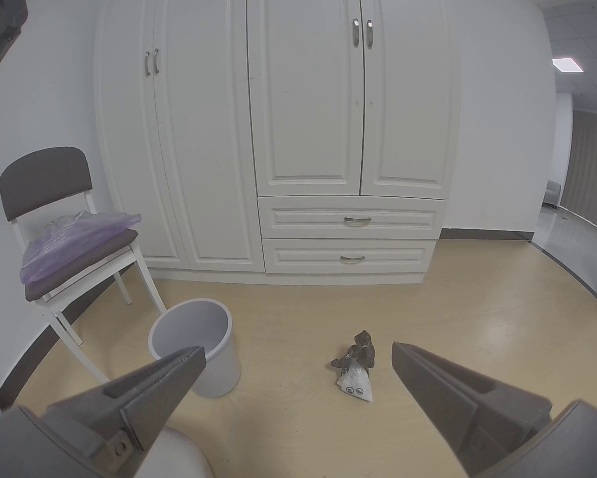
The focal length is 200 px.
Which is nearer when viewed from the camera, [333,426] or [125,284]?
[333,426]

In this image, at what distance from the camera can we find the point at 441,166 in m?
0.69

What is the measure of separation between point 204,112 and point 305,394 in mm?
1014

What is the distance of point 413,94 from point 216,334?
107.6cm

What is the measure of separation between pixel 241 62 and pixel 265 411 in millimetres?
1119

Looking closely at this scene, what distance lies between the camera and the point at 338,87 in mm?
600

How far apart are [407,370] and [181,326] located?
64.7 centimetres

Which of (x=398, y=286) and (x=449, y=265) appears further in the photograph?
(x=449, y=265)

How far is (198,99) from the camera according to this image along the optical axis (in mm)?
623

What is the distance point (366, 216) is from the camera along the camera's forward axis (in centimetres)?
79.5

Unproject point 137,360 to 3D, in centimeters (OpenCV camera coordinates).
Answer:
(-60.1, 44.8, 54.9)

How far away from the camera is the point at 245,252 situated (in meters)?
0.90

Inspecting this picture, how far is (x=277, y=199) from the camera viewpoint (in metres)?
0.79

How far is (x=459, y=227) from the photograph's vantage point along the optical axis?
1.37m

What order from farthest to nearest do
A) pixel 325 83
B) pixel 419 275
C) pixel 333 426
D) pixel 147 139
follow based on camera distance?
1. pixel 419 275
2. pixel 147 139
3. pixel 325 83
4. pixel 333 426

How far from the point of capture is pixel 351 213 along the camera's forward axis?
794 mm

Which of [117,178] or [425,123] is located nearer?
[425,123]

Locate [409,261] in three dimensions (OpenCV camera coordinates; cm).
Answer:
(52.1, 10.2, 88.2)

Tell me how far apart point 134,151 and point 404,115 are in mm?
1107

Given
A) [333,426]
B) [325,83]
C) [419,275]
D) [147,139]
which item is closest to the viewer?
[333,426]

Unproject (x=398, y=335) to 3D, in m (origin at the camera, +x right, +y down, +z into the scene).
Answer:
(0.384, 0.366, 0.681)

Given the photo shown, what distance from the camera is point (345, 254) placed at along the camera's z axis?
0.88 m

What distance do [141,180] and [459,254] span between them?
1.93 meters
